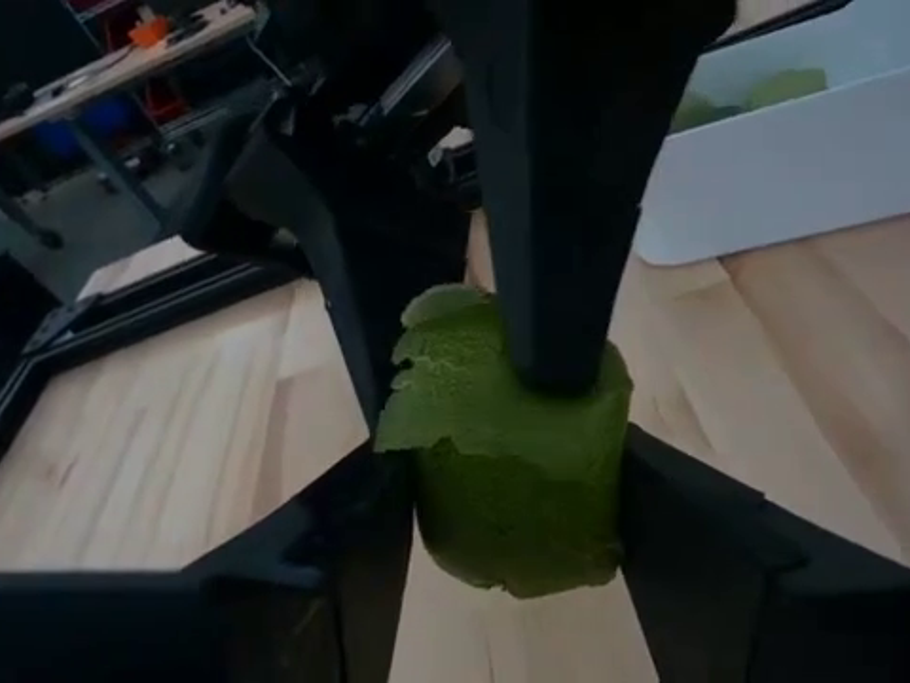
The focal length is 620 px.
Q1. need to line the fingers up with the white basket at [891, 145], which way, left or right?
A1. right

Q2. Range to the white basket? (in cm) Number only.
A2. 27.5

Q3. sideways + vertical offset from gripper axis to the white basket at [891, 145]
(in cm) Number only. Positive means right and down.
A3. [18.2, -4.7]

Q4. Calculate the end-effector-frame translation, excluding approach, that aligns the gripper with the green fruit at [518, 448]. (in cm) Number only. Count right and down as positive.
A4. [-0.2, -1.0]

